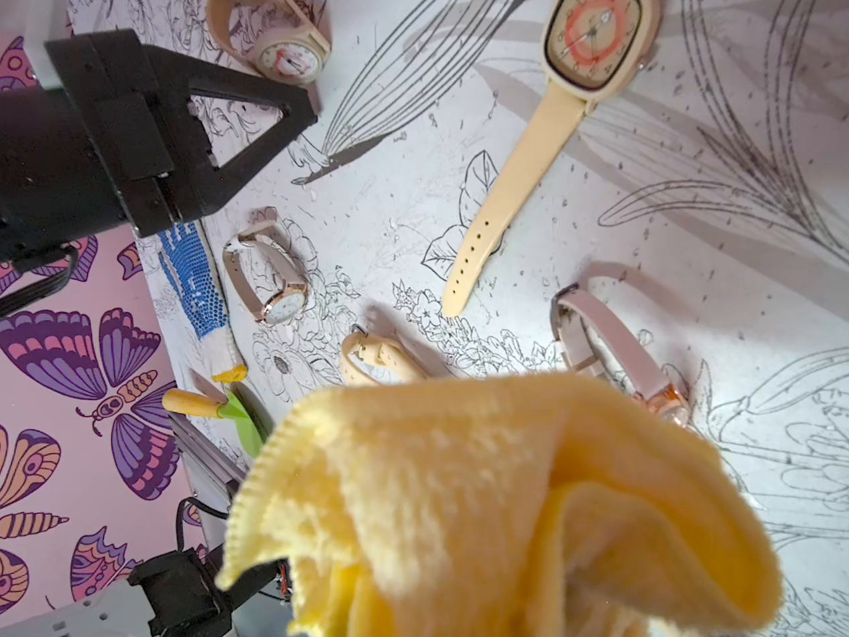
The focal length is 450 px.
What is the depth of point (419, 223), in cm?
22.5
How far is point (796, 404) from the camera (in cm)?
14.0
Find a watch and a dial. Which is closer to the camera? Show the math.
Watch: at (290, 52), depth ≈ 23.4 cm
Dial: at (597, 15), depth ≈ 13.8 cm
Depths: 13.8 < 23.4
Closer: dial
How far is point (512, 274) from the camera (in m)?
0.196
